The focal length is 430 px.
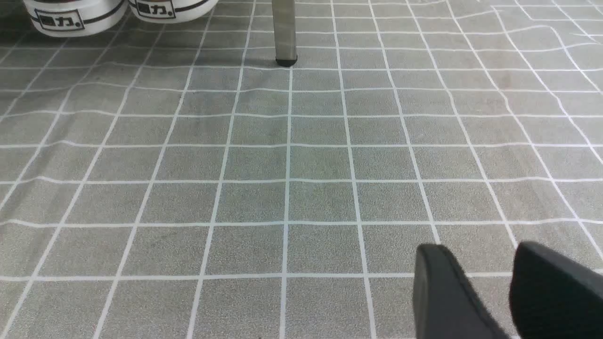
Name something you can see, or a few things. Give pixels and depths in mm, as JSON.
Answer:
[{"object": "leg", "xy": [284, 32], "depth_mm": 402}, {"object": "shoes", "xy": [75, 19], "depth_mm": 377}]

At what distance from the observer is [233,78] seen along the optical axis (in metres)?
0.414

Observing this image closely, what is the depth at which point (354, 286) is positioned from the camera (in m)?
0.252

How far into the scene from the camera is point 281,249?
270 mm

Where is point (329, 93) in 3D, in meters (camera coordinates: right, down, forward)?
(0.026, -0.074, 0.396)

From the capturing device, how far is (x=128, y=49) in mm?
455

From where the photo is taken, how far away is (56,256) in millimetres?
266

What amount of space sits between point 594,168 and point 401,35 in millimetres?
244

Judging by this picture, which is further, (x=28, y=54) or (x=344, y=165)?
(x=28, y=54)

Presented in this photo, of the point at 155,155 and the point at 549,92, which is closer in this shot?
the point at 155,155

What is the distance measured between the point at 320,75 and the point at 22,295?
0.300 m

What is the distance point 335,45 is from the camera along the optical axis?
1.518 ft

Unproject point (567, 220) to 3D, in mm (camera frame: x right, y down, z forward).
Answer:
(179, 32, 289)

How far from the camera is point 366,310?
9.46 inches

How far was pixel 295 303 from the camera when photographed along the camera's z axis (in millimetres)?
243

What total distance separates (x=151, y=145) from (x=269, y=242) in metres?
0.139

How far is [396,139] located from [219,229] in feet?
0.531
